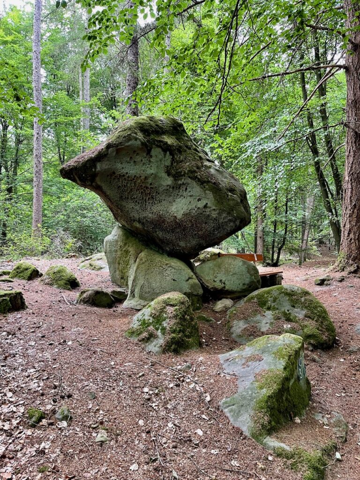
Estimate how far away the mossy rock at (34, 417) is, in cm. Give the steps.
Edge pixels: (27, 415), (45, 415)
Actual size ≈ 16.9 cm
Apparent size = 45 − 27 = 18 px
Focal length ≈ 270 px
Distance = focal length × actual size / apparent size = 270 × 16.9 / 18 = 253.5 cm
